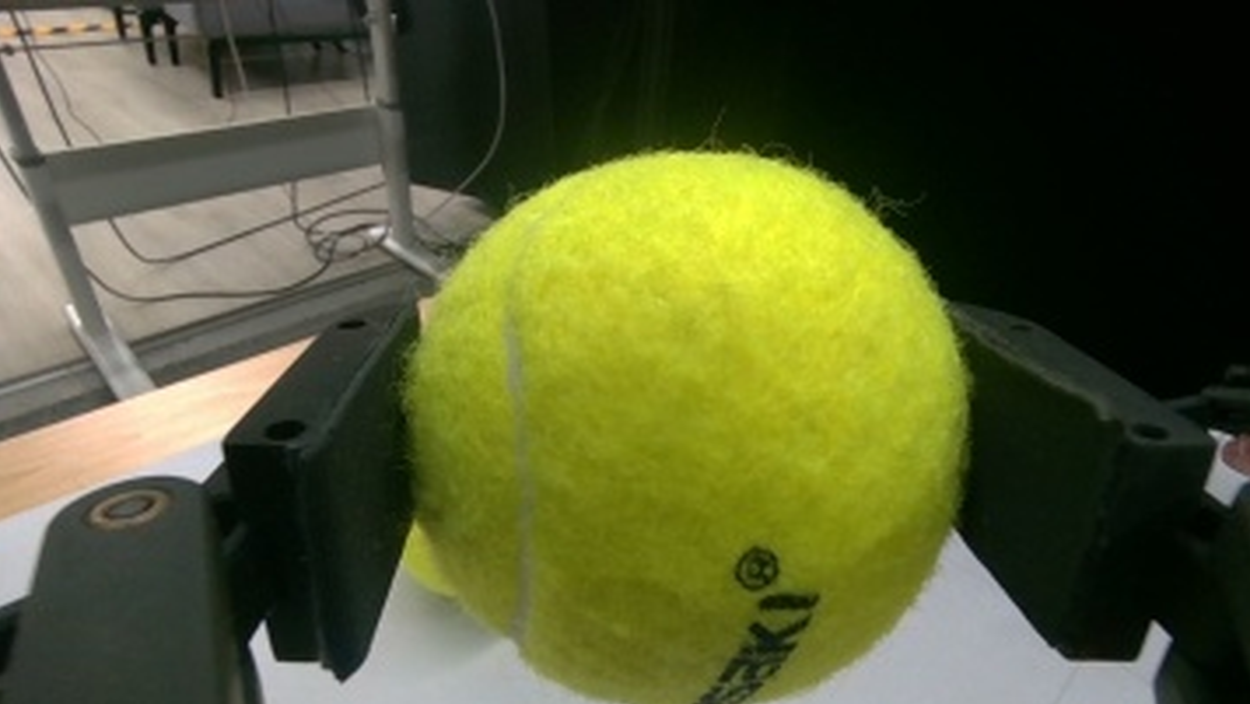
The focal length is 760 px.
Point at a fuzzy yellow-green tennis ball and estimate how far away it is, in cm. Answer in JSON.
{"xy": [684, 383], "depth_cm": 7.6}
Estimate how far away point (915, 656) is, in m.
0.33
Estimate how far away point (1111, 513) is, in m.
0.08
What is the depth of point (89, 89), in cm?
301.4
